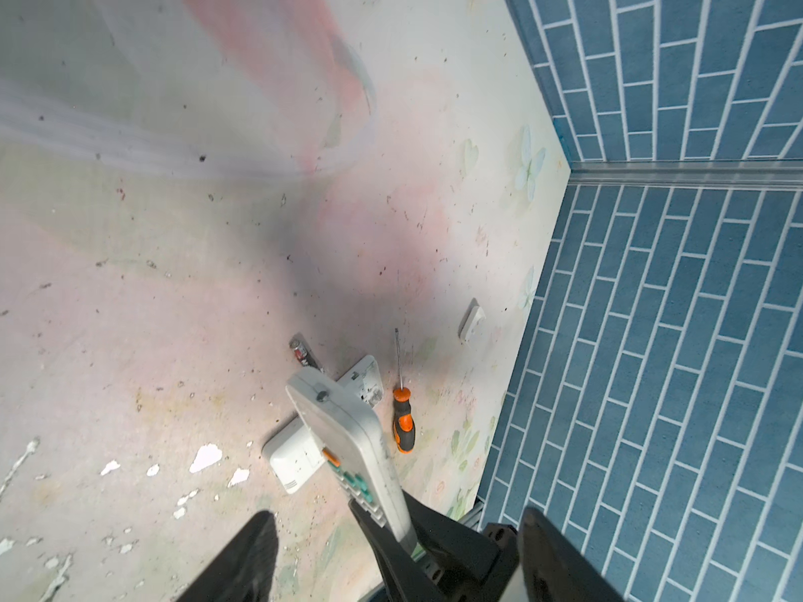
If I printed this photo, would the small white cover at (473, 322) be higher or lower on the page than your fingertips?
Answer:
higher
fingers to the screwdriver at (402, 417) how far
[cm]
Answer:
30.5
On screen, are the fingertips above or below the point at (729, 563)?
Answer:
above
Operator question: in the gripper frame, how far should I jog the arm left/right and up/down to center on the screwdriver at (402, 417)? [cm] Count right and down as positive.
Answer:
(+1.4, +17.6)
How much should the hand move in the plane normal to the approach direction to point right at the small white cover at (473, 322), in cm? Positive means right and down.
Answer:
(+12.2, +12.9)
